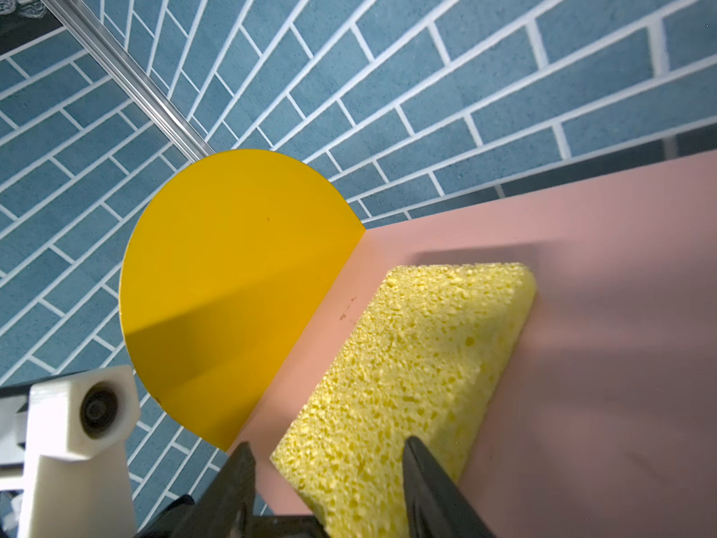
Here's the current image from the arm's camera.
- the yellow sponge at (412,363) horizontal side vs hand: right
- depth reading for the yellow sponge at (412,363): 0.129 metres
